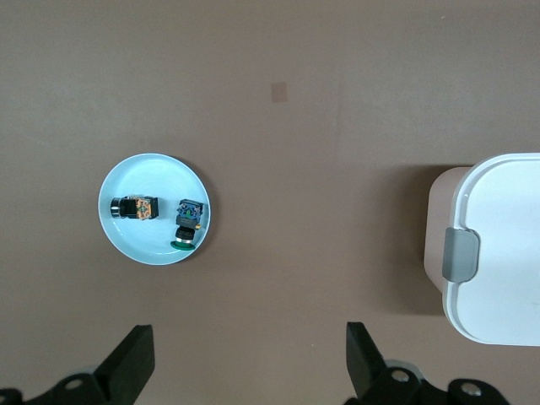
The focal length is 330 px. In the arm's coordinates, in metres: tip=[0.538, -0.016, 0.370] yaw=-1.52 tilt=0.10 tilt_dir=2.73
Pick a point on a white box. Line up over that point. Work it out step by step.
White box: pixel (498, 245)
Going straight down, the gripper lands at: (277, 202)
Error right in the picture ≈ 0.264 m
Error up in the picture ≈ -0.027 m
Picture right, in the arm's axes = (cos(yaw), sin(yaw)) = (cos(-1.52), sin(-1.52)) = (0.051, -0.999)
Picture up, in the arm's axes = (-sin(yaw), cos(yaw)) = (0.999, 0.051)
Move = error right × picture right + error up × picture up = 0.264 × (0.051, -0.999) + (-0.027) × (0.999, 0.051) = (-0.014, -0.265) m
Goal = tip + move = (0.538, -0.016) + (-0.014, -0.265) = (0.524, -0.281) m
Distance to move = √((-0.014)² + (-0.265)²) = 0.265 m
Lined up to begin with (within 0.02 m)? 0.265 ≥ 0.02, so no
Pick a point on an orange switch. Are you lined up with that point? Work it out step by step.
Orange switch: pixel (136, 208)
Going straight down, the gripper lands at: (277, 202)
Error right in the picture ≈ -0.221 m
Error up in the picture ≈ -0.002 m
Picture right, in the arm's axes = (cos(yaw), sin(yaw)) = (cos(-1.52), sin(-1.52)) = (0.051, -0.999)
Picture up, in the arm's axes = (-sin(yaw), cos(yaw)) = (0.999, 0.051)
Move = error right × picture right + error up × picture up = -0.221 × (0.051, -0.999) + (-0.002) × (0.999, 0.051) = (-0.013, 0.221) m
Goal = tip + move = (0.538, -0.016) + (-0.013, 0.221) = (0.525, 0.205) m
Distance to move = √((-0.013)² + 0.221²) = 0.221 m
Lined up (within 0.02 m)? 0.221 ≥ 0.02, so no
